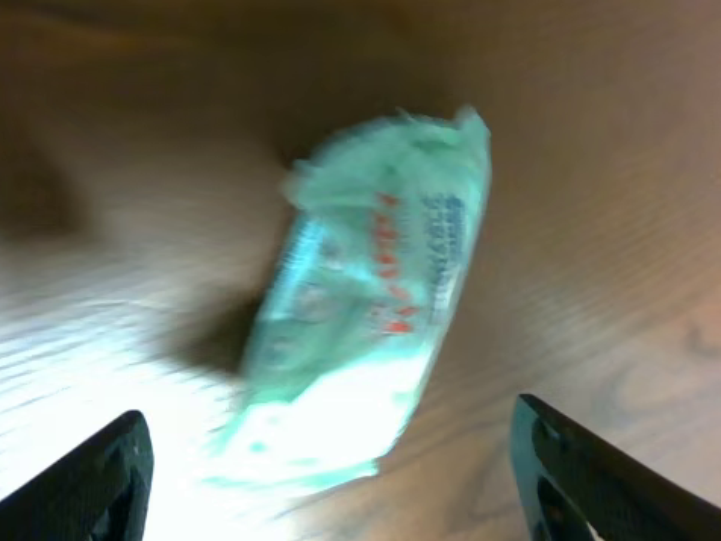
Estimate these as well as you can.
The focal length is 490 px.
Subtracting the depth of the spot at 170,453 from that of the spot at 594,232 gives 7.9cm.
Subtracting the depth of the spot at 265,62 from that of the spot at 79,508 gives -7.7cm.
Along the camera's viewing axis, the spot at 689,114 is 25.0cm out.
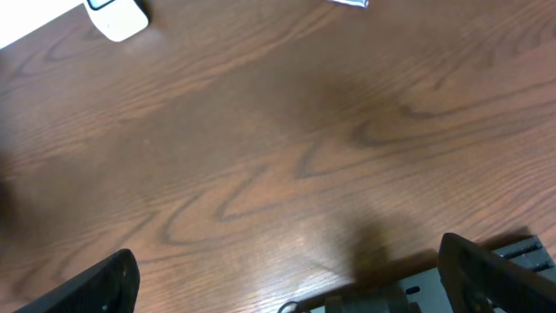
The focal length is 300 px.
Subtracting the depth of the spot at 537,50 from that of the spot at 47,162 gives 17.5cm.
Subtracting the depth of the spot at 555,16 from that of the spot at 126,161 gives 12.4cm.
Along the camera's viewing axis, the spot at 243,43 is 51.9cm out.
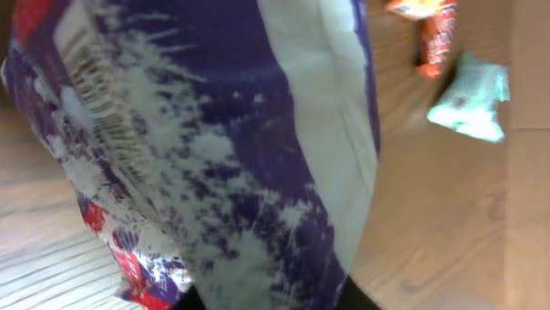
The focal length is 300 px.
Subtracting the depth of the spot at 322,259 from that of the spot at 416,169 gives 30.5cm.
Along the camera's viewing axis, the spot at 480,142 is 50.0cm out.
